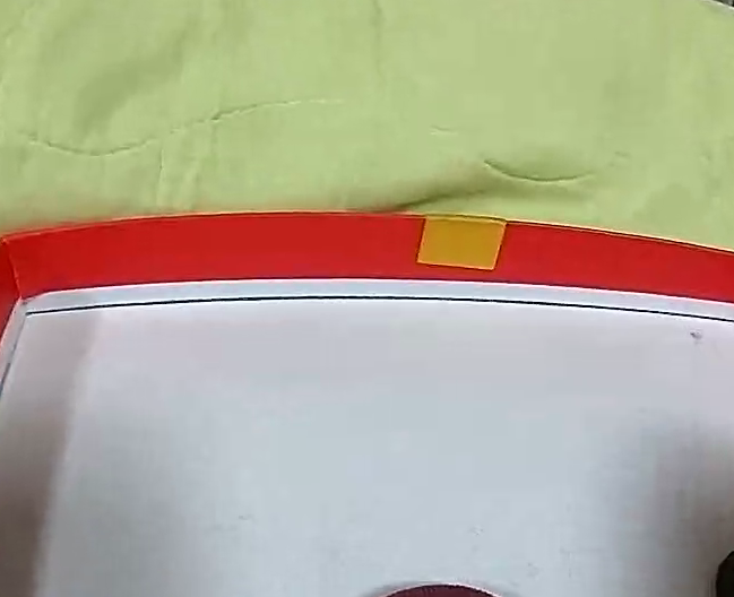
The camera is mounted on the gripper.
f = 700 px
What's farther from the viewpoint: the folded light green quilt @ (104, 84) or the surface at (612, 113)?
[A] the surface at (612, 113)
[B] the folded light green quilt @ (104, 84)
[A]

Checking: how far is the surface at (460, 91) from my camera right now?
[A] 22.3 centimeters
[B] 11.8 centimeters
[A]

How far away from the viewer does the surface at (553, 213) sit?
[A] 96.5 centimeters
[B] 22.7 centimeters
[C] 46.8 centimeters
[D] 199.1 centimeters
[B]

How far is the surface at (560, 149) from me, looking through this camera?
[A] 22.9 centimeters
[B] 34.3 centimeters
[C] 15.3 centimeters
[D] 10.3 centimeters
[A]

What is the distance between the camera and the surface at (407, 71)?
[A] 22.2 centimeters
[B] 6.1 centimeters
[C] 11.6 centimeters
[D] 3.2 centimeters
[A]

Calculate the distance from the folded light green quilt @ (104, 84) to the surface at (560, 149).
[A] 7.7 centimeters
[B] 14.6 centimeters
[B]

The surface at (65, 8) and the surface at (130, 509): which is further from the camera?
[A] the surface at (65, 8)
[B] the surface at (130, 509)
[A]

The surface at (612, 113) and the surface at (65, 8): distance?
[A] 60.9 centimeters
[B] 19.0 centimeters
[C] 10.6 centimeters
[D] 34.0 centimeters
[B]

